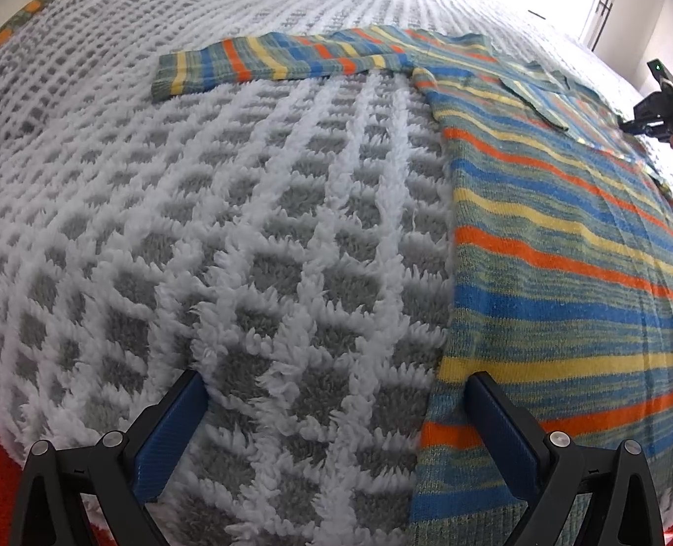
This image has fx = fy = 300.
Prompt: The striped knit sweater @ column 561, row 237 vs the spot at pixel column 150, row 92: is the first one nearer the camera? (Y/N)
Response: Y.

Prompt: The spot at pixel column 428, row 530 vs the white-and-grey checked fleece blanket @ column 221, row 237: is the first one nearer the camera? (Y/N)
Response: Y.

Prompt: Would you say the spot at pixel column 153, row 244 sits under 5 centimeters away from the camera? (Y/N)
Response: N.

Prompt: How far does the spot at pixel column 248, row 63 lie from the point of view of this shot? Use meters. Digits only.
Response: 0.207

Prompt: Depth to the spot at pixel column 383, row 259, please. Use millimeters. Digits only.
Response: 119

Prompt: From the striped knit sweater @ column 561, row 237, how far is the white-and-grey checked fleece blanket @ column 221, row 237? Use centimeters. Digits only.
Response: 16.6

